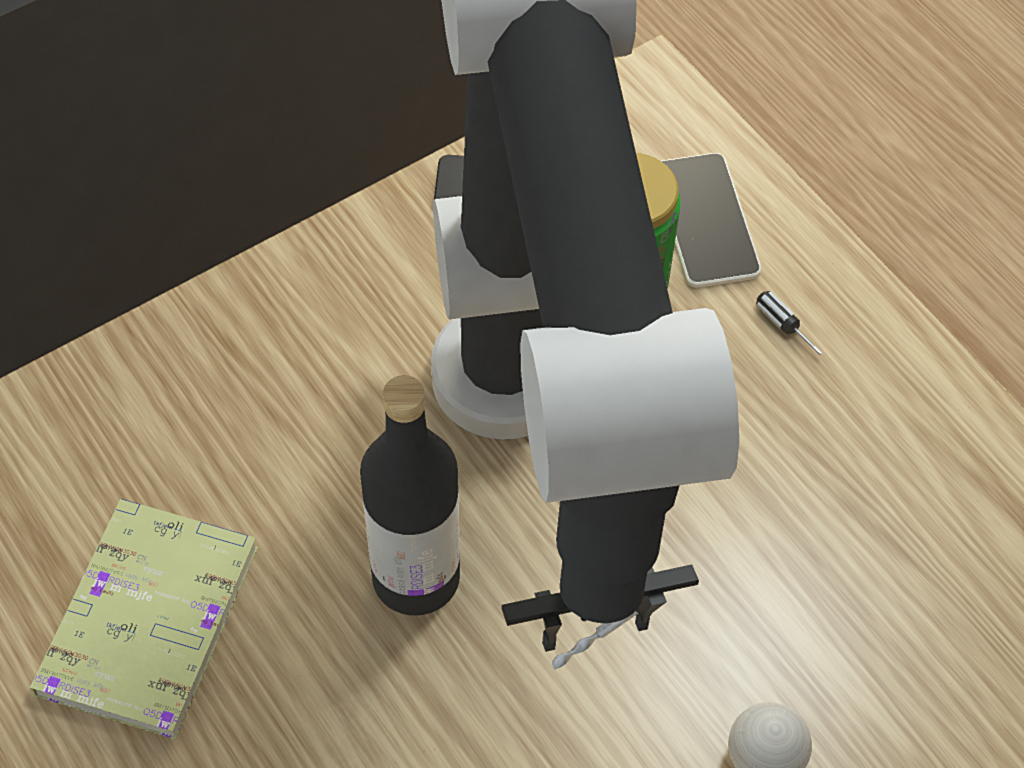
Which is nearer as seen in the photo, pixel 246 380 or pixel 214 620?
pixel 214 620

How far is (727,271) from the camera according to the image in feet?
5.743

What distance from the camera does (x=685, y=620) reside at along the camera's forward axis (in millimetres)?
1568

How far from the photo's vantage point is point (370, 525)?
1.462 metres

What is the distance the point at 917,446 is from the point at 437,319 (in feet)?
1.497

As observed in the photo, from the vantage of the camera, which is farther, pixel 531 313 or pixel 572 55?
pixel 531 313

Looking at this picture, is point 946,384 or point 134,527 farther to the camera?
point 946,384

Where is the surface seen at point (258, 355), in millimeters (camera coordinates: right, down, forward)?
(-235, -26, 1702)

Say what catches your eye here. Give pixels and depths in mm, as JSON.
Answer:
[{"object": "phone", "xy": [711, 224], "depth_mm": 1779}]

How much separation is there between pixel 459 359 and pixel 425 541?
0.840ft

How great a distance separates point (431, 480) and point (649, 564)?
0.952ft

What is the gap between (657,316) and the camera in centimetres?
105.6

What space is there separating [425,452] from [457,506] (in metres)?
0.096

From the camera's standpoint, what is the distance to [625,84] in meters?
1.882

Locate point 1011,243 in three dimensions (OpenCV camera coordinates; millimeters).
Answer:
(708, -199, 2607)

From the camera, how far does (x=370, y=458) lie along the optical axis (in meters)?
1.409

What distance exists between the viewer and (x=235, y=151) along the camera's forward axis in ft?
6.668

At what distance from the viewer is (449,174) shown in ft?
5.929
